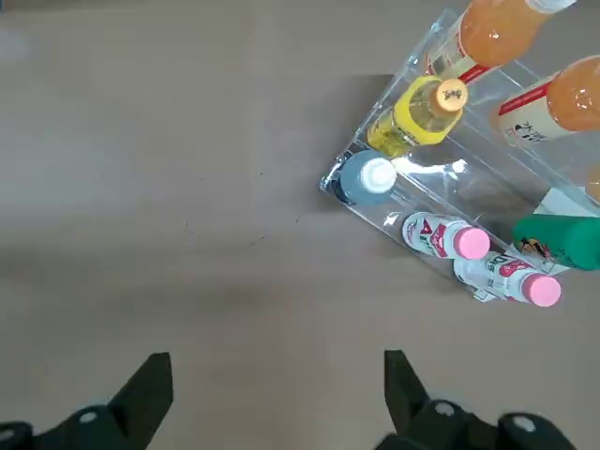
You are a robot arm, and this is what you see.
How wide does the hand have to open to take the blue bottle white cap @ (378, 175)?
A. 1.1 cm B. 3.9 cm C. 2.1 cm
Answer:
B.
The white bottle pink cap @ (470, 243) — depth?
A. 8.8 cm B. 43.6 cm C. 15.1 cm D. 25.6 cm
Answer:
B.
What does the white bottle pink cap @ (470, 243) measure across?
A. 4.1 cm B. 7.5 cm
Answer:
A.
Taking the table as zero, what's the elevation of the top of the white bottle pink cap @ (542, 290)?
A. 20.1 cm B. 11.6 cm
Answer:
A.
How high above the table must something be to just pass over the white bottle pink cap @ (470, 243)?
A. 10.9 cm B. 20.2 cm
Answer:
B.
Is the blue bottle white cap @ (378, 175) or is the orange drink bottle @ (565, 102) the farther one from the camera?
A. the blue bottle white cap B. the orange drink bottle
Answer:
A.
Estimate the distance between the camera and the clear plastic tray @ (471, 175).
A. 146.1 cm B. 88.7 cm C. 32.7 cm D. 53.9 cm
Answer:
D.
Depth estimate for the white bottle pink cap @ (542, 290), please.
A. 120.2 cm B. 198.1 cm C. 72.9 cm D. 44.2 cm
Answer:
D.
